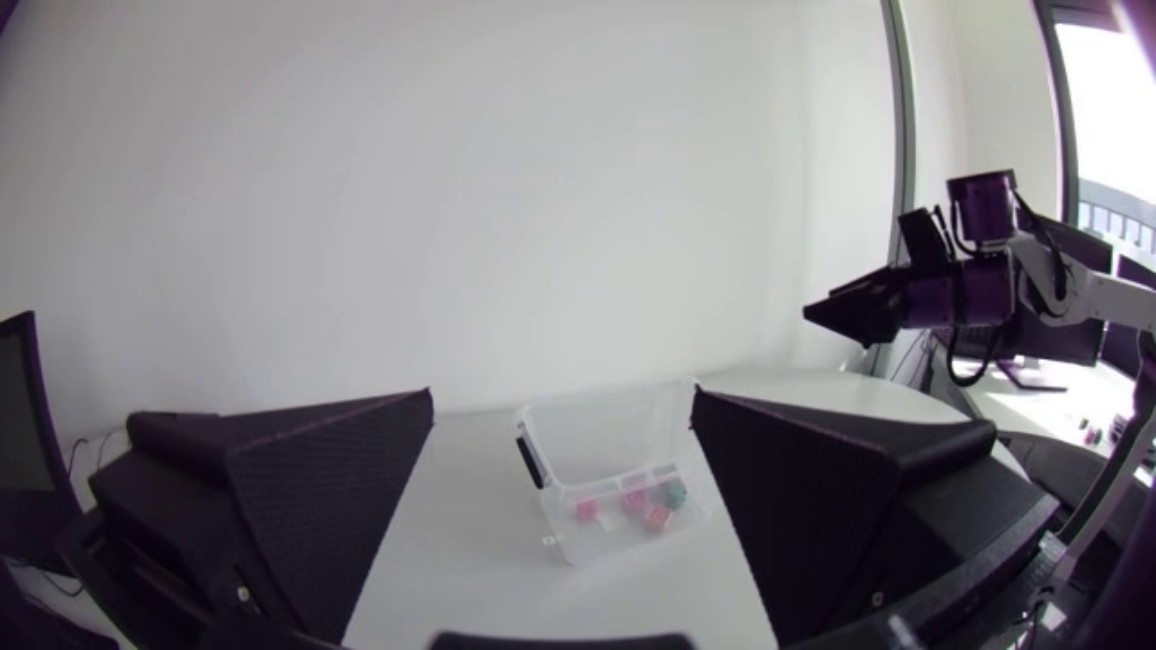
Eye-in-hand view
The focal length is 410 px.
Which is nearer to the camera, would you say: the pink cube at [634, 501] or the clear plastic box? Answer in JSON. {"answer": "pink cube"}
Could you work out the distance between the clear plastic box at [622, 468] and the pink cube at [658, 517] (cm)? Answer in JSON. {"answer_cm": 14.1}
